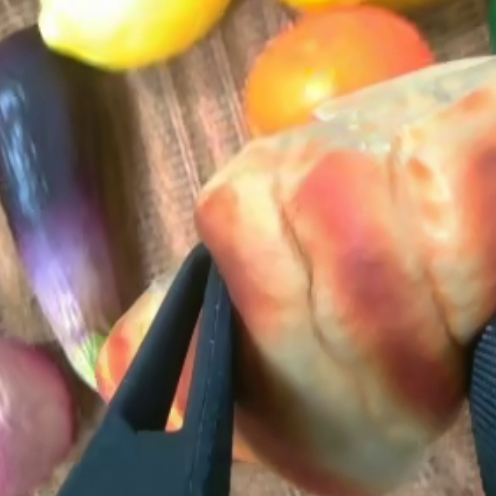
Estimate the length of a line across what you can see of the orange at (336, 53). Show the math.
Real size ≈ 6.2 cm
Endpoints: (245, 96), (407, 20)
Size in pixels = √((407 - 245)² + (96 - 20)²) = 179 px
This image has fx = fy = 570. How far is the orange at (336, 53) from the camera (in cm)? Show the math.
Distance = focal length · real size / size in pixels = 570 · 6.2 / 179 = 19.7 cm
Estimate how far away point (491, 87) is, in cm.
9.1
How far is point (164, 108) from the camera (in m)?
0.267
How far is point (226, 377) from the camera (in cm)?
9.0
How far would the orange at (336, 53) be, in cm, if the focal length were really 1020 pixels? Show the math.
Distance = focal length · real size / size in pixels = 1020 · 6.2 / 179 = 35.3 cm
